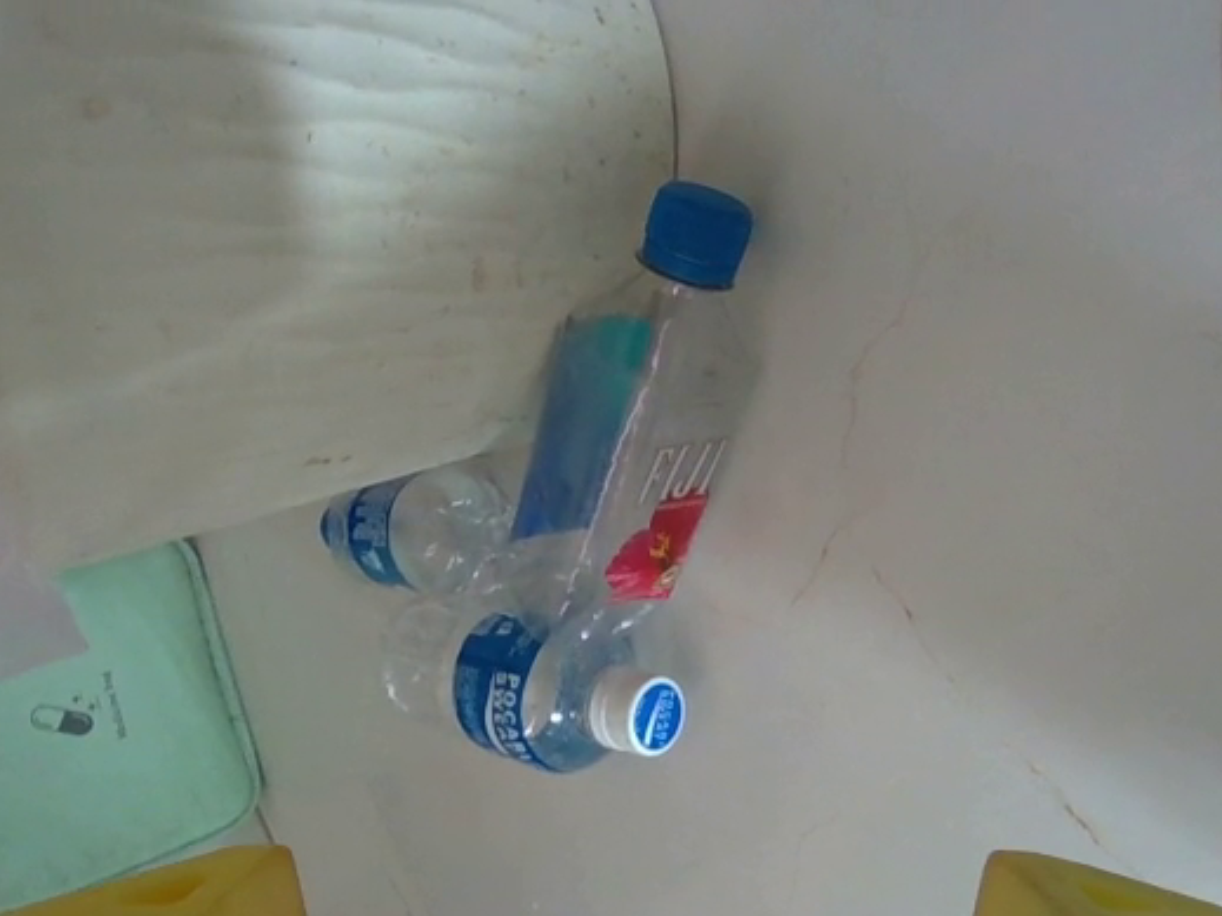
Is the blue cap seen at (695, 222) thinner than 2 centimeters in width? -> No
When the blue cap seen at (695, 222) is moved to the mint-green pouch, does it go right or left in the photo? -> Left
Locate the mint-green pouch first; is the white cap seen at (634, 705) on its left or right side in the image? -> Right
